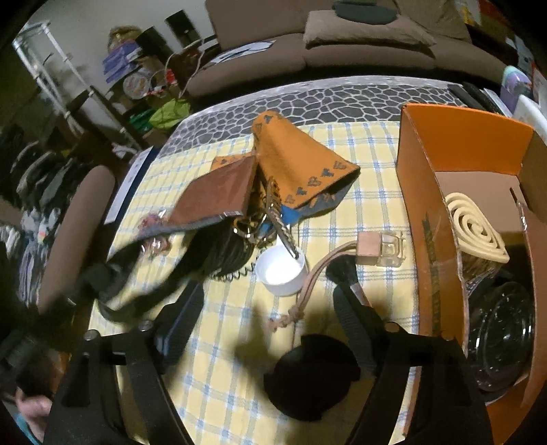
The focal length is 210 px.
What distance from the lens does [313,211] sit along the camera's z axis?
218 millimetres

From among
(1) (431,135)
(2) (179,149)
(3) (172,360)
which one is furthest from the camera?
(2) (179,149)

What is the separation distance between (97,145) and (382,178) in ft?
3.28

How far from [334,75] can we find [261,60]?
32.2cm

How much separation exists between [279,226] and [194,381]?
192 millimetres

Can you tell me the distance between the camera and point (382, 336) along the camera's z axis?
6.6 centimetres

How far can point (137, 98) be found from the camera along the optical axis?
1.14 metres

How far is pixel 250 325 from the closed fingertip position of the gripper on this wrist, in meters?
0.08

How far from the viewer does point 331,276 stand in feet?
0.61

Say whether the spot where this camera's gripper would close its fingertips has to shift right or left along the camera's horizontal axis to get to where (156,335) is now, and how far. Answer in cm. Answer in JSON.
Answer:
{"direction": "left", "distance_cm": 4.5}

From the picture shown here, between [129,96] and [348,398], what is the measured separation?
6.168 ft

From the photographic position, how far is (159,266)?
0.27 meters

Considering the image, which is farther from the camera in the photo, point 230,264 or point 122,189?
point 122,189

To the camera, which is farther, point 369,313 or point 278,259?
point 278,259

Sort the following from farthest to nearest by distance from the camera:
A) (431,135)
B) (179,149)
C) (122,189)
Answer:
(122,189), (179,149), (431,135)

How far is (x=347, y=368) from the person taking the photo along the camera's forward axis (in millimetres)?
139

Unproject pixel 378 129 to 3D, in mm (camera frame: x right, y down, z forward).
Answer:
(164, -145, 259)

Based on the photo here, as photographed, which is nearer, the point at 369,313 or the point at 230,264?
the point at 369,313

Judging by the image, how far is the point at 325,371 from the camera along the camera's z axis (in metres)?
0.14

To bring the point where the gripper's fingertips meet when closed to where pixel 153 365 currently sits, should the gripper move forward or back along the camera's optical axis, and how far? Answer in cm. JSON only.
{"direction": "back", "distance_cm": 7.9}

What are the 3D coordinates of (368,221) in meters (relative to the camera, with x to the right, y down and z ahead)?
(0.104, -0.006, 0.204)

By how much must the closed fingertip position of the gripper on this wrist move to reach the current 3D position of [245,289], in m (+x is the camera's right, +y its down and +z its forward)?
(-0.025, 0.027, 0.079)

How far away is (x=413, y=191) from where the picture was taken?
6.38 inches

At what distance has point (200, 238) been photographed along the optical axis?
0.23 m

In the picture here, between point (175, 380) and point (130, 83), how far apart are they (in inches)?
68.15

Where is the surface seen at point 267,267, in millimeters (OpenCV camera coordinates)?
(-1, 36, 184)

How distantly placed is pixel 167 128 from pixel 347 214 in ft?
4.27
